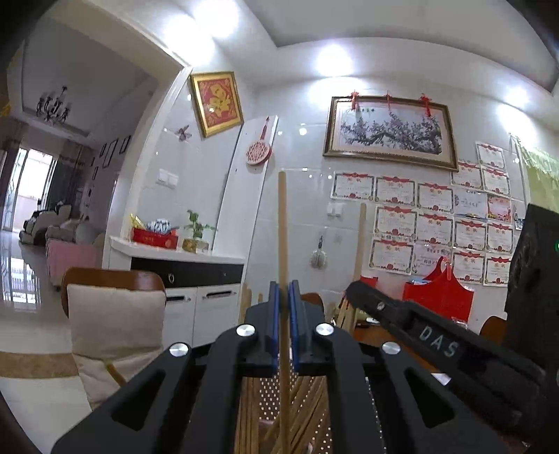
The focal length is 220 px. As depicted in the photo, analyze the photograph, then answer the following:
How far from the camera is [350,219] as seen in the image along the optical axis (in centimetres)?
131.0

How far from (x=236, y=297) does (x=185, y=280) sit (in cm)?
51.2

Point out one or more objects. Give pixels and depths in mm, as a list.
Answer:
- painting [390, 133]: 1248 mm
- sideboard [189, 269]: 1068 mm

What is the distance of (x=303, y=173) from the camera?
149.0cm

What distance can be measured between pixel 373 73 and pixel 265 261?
184.0 centimetres

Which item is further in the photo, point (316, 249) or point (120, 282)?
point (316, 249)

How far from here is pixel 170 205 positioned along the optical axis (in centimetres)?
125.6

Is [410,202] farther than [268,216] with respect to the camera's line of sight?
No

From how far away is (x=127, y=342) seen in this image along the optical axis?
522 millimetres

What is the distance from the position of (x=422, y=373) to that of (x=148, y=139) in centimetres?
139.2

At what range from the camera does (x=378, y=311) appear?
0.110 metres

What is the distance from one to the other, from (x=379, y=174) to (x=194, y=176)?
4.161ft

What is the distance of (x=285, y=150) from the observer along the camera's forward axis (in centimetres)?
157.8

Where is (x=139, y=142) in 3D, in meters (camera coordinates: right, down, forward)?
(-0.873, -0.568, 1.026)

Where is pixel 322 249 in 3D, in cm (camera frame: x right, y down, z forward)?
(26.4, 9.4, 135.7)

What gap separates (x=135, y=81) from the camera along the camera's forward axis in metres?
1.680

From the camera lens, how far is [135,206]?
1009mm

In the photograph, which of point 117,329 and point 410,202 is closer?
point 117,329
